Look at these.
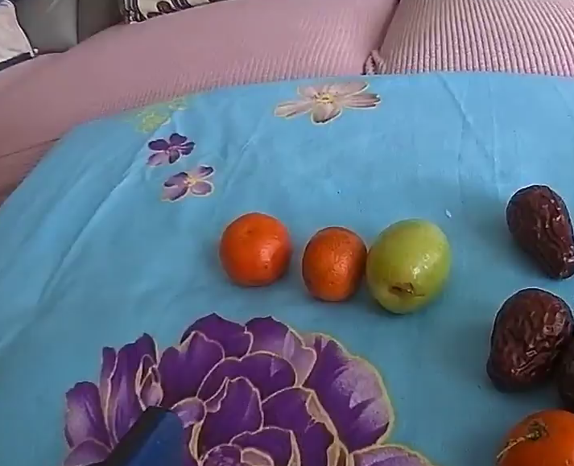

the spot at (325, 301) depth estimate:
24 centimeters
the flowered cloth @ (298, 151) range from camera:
36 centimeters
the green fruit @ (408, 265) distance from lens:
21 centimeters
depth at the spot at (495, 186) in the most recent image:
28 centimeters
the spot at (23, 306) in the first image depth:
29 centimeters
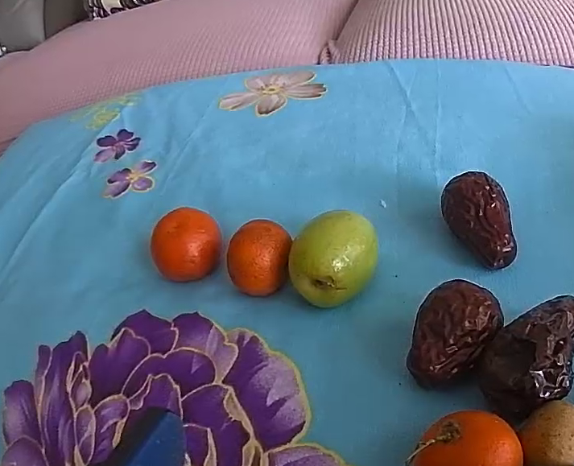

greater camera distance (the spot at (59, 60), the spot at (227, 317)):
The spot at (59, 60)
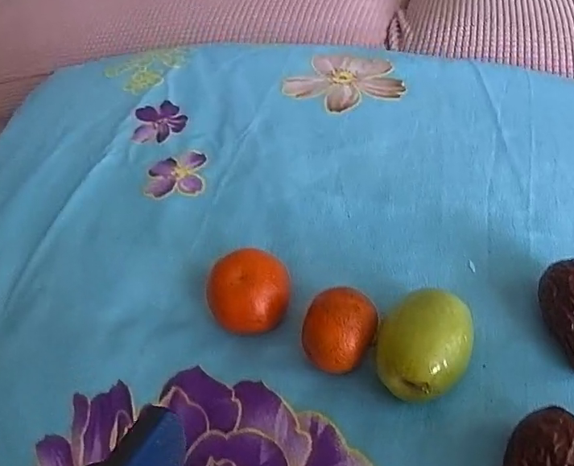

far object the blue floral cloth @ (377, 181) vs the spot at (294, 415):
The blue floral cloth @ (377, 181)
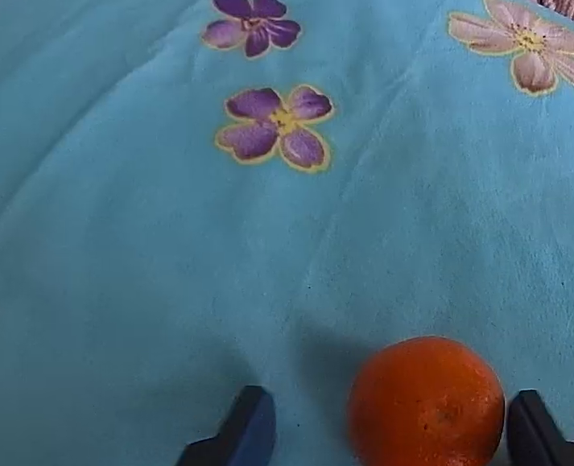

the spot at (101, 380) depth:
12 centimeters
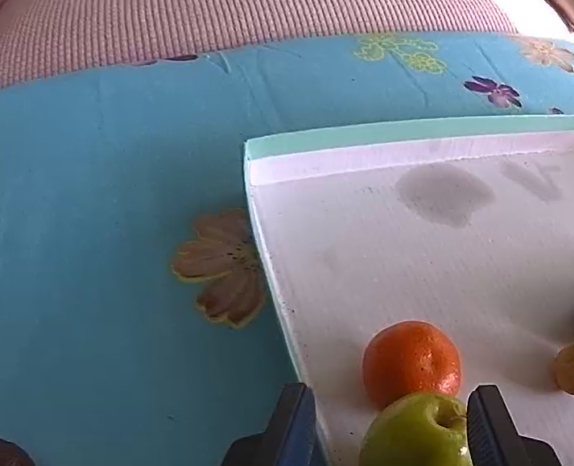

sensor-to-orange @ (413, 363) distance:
17 centimeters
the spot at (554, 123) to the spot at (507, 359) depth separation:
9 centimeters
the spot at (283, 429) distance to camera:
9 centimeters
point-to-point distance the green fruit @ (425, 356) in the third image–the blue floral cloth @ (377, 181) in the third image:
13 centimeters
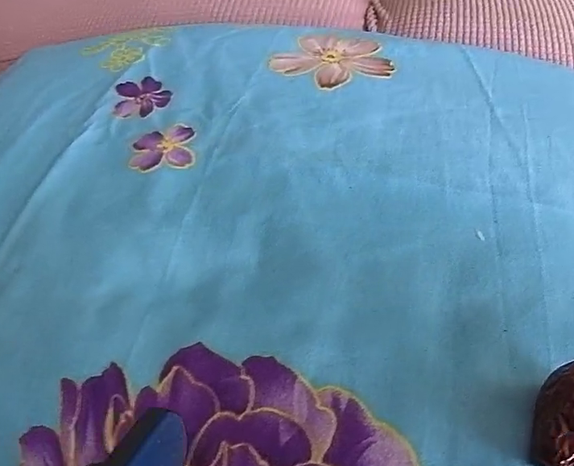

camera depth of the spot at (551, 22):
41 centimeters
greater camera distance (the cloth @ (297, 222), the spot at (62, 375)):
The cloth @ (297, 222)
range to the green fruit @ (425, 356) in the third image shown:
18 centimeters
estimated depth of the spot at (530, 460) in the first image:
13 centimeters
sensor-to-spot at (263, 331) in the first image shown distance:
23 centimeters
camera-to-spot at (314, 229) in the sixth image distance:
24 centimeters
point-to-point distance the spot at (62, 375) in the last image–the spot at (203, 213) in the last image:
11 centimeters
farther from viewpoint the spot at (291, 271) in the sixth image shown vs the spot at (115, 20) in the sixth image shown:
The spot at (115, 20) in the sixth image shown
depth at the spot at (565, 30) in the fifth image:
54 centimeters
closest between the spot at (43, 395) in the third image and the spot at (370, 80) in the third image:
The spot at (43, 395) in the third image
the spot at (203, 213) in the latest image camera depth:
25 centimeters
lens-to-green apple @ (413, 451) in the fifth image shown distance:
14 centimeters
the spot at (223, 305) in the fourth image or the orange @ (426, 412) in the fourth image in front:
The orange @ (426, 412) in the fourth image
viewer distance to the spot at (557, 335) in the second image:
15 centimeters
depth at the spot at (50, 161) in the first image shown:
44 centimeters
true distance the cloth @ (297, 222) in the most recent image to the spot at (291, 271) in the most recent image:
3 centimeters
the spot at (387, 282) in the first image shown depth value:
21 centimeters
